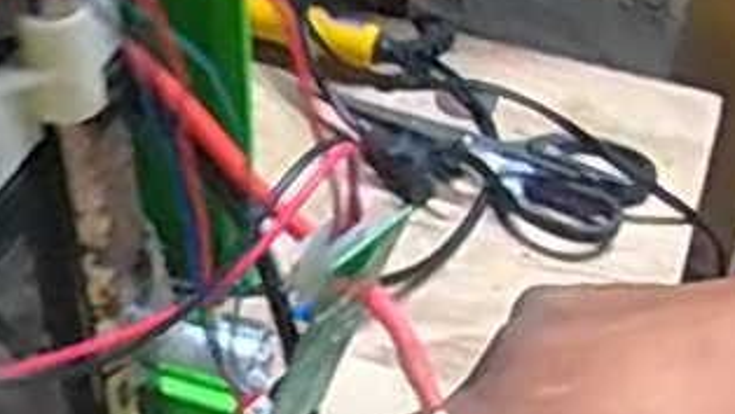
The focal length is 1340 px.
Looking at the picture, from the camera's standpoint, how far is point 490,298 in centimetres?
49.3

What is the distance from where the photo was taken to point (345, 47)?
0.563m

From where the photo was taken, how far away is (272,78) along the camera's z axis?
1.885 feet

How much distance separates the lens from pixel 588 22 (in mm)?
643

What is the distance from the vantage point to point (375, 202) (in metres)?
0.532

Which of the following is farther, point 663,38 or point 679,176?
point 663,38

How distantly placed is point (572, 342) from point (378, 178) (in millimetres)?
173

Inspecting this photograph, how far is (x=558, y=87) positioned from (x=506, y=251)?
9.9 cm

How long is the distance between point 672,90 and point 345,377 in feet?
0.711

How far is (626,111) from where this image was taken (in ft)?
1.858

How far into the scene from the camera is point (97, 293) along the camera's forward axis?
335 millimetres

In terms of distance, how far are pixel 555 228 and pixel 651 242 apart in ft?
0.125

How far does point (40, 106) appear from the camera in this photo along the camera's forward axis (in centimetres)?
29.0

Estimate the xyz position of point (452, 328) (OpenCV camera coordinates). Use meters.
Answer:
(0.030, 0.043, 0.476)

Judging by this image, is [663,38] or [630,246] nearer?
[630,246]

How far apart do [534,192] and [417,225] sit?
0.157ft

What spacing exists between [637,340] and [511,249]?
0.480ft

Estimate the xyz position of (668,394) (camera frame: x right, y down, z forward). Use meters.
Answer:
(0.080, 0.050, 0.354)

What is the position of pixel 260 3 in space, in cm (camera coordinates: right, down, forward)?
(-4.6, -8.8, 59.1)
